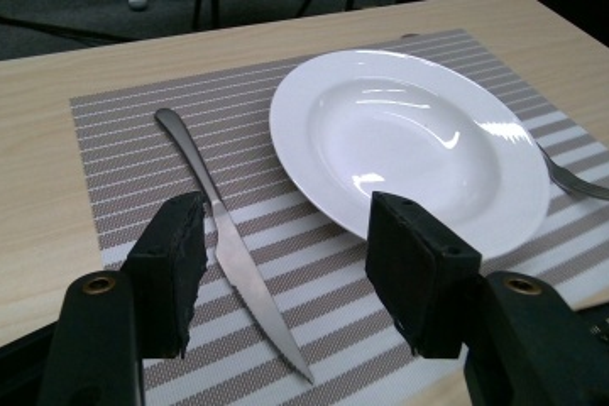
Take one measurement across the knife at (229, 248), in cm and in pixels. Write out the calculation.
Actual size ≈ 2.0 cm
Edge pixels: (214, 256), (242, 243)
Apparent size = √((242 - 214)² + (256 - 243)²) = 31 px
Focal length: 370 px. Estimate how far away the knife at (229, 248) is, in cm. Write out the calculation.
Depth = focal length · actual size / apparent size = 370 · 2.0 / 31 = 23.9 cm
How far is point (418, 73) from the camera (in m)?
0.327
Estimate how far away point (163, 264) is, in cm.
7.2
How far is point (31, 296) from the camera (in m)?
0.214
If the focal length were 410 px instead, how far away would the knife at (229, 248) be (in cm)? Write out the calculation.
Depth = focal length · actual size / apparent size = 410 · 2.0 / 31 = 26.5 cm
